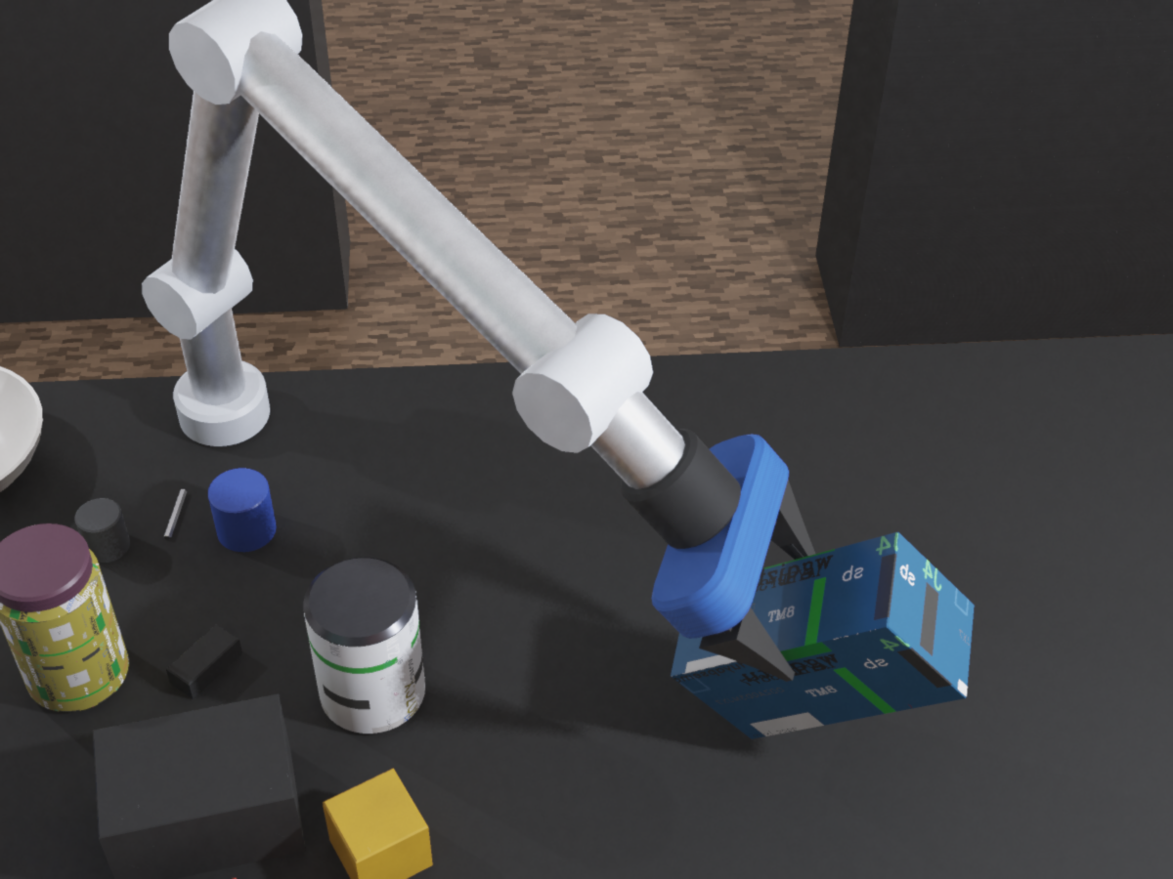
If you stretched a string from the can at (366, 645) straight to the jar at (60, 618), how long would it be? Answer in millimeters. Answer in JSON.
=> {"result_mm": 201}
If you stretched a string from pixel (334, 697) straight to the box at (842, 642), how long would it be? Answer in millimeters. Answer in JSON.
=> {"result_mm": 351}
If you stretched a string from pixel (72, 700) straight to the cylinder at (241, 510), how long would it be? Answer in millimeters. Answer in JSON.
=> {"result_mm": 181}
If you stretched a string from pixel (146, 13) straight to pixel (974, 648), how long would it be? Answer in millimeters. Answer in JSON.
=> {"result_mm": 1513}
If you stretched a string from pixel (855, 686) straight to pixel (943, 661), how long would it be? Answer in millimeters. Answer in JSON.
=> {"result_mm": 58}
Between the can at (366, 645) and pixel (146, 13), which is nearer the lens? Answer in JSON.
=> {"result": "can at (366, 645)"}
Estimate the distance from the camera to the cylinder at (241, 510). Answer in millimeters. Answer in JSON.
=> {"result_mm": 1212}
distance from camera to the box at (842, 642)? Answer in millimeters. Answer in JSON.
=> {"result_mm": 982}
